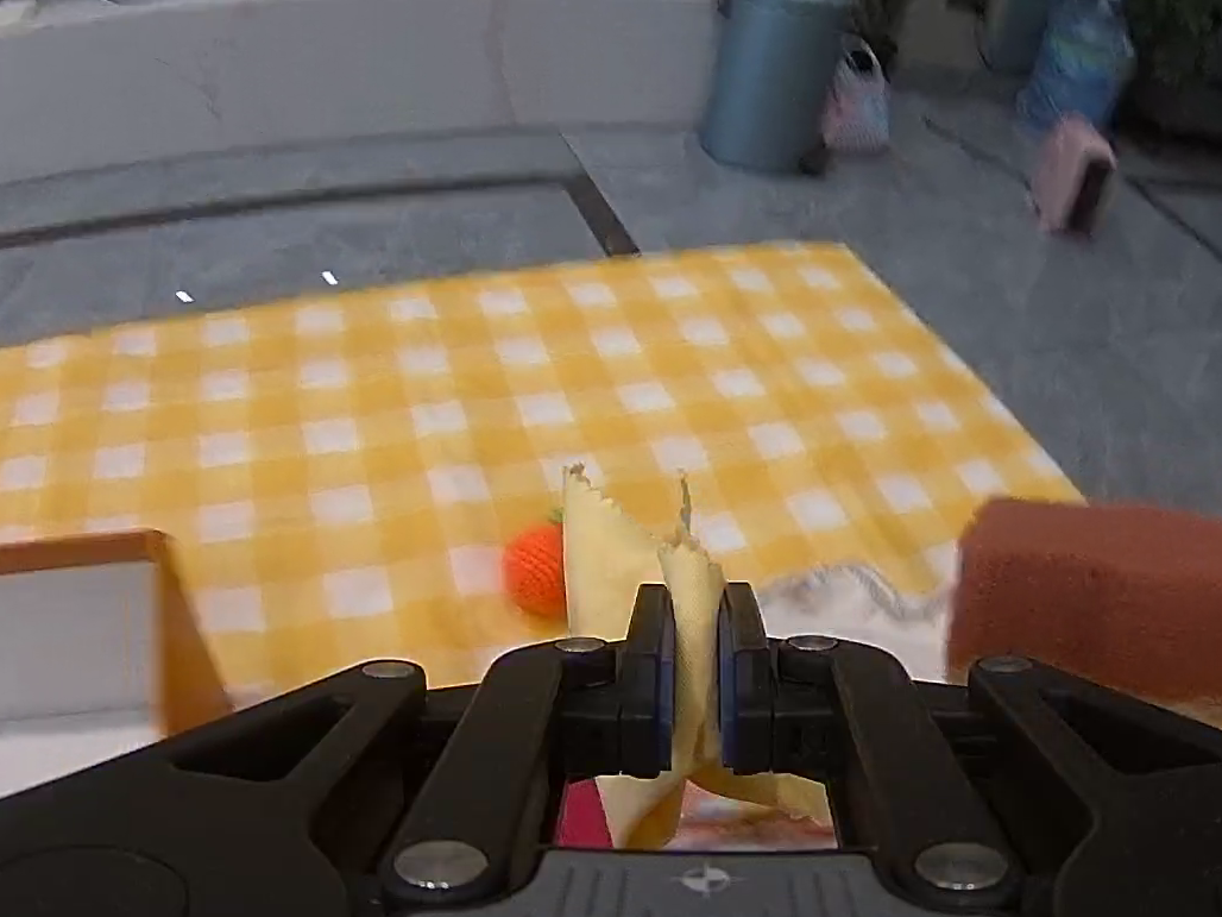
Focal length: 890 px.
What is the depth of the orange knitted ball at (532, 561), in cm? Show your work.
Real size: about 4.0 cm
Endpoints: (531, 527), (535, 617)
Apparent size = sqrt((535 - 531)^2 + (617 - 527)^2) = 90 px
Depth = focal length * real size / apparent size = 890 * 4.0 / 90 = 39.6 cm
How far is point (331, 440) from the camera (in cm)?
44.2
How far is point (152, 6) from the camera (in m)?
1.203
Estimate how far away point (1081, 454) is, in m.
1.220
